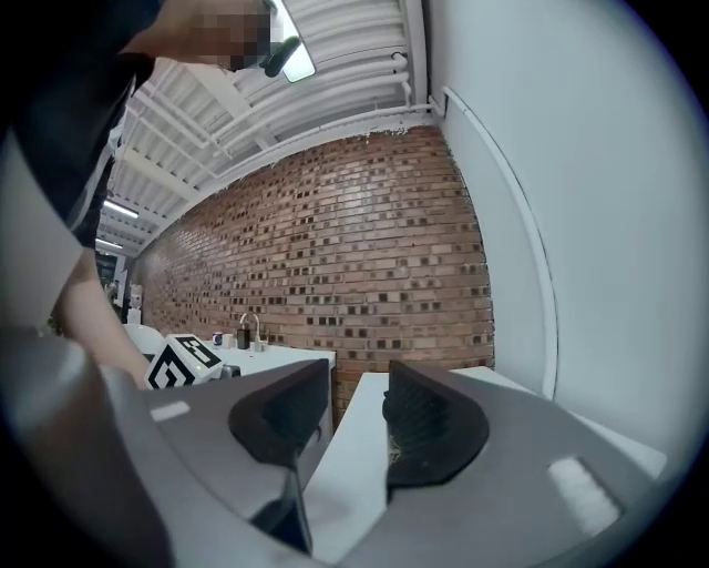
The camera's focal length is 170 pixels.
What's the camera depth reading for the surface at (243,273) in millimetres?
1167
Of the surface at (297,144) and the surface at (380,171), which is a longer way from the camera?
surface at (297,144)
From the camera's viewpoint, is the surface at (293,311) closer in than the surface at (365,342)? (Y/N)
N.
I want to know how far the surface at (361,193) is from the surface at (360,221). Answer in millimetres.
213
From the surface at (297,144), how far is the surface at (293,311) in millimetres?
1485
